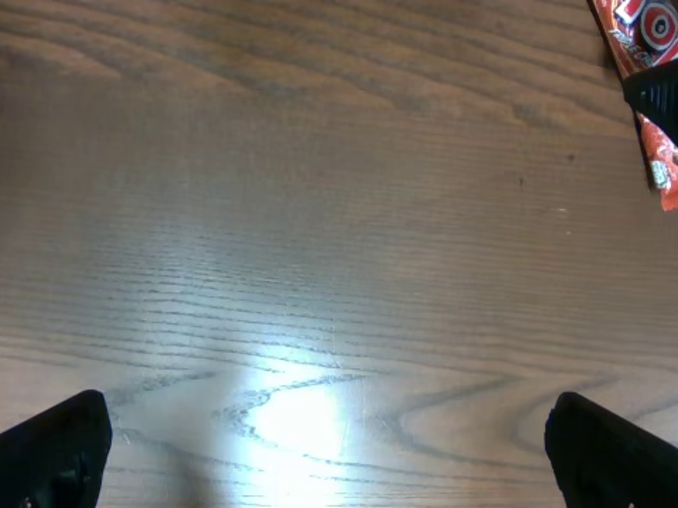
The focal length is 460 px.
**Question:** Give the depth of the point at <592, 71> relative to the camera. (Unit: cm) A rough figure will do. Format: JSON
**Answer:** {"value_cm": 30}

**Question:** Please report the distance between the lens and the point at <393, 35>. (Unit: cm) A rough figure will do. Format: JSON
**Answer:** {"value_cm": 28}

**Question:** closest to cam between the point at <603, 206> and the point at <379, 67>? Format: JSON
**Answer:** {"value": "point at <379, 67>"}

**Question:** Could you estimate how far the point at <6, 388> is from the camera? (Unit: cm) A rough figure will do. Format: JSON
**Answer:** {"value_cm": 29}

